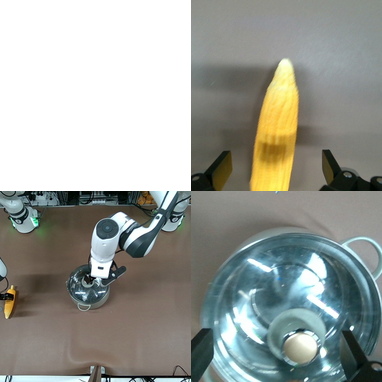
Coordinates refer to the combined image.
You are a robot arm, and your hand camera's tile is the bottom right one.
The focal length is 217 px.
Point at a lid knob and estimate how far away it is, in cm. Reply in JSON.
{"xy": [300, 347], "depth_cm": 22.0}
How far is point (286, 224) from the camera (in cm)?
39.4
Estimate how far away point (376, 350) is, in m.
0.452
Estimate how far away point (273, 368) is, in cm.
32.2
